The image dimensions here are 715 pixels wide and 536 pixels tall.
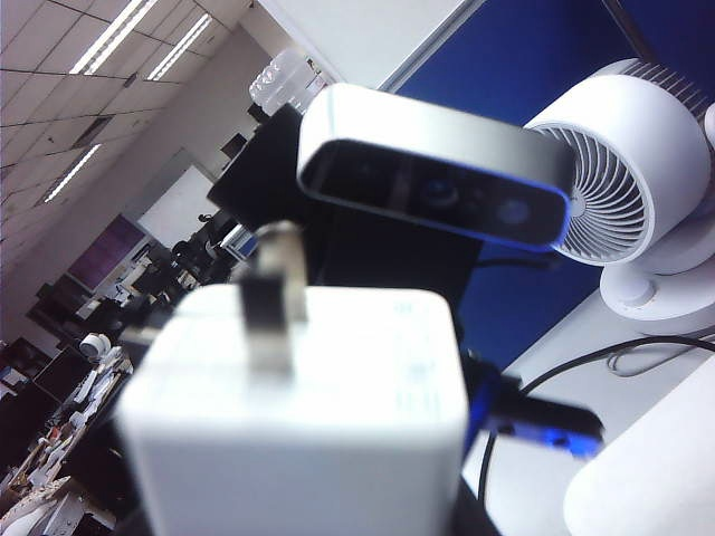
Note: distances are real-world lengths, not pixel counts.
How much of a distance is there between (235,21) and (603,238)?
595.7 cm

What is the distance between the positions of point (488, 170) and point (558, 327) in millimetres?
669

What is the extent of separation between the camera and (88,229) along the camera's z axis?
232.36 inches

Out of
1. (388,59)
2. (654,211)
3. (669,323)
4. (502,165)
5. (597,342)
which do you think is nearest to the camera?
(502,165)

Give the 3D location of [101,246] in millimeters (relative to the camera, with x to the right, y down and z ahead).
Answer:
(-3013, -229, 5850)

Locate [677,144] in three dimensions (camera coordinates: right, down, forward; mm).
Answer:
(296, -115, 482)

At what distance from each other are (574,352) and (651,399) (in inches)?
5.29

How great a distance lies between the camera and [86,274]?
5.876 metres

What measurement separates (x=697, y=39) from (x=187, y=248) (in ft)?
16.844

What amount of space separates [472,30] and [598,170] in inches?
9.68

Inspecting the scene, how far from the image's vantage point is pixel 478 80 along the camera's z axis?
25.21 inches

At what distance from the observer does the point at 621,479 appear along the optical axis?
0.473 meters

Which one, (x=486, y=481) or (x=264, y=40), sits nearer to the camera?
(x=486, y=481)

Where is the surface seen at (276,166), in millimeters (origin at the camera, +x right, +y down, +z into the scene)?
(-34, -39, 198)

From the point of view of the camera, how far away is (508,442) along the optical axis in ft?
2.098

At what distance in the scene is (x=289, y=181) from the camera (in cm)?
20.1

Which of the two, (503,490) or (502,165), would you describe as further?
(503,490)

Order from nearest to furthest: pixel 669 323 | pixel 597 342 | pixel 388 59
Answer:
1. pixel 669 323
2. pixel 597 342
3. pixel 388 59

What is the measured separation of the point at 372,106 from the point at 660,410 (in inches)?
19.72

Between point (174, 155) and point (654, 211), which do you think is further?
point (174, 155)

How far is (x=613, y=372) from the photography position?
59.7 centimetres

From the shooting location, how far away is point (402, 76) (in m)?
0.623

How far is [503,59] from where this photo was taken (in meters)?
0.637
